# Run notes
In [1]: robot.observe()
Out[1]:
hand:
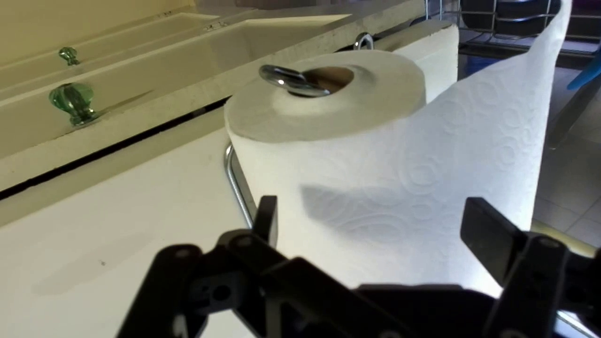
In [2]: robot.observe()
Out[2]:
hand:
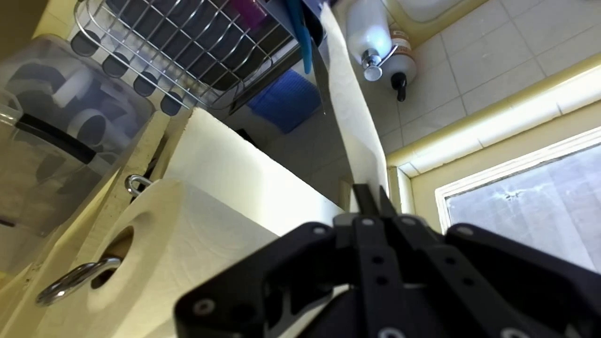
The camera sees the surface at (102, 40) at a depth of sixty-five centimetres.
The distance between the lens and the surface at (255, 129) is ninety-two centimetres.
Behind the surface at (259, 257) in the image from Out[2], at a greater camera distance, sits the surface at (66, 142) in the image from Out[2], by fifty-one centimetres.
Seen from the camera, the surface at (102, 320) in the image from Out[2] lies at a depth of seventeen centimetres.
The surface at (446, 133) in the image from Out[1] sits eighteen centimetres from the camera.
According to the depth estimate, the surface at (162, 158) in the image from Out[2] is thirty-nine centimetres from the camera.
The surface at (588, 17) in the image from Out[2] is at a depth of forty-seven centimetres.
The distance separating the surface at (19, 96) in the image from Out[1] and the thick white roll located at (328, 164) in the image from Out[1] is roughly fifty-six centimetres.
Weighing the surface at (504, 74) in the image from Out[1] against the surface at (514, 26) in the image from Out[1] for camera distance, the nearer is the surface at (504, 74) in the image from Out[1].
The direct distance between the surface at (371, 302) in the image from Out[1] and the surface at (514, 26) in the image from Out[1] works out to sixty-nine centimetres.
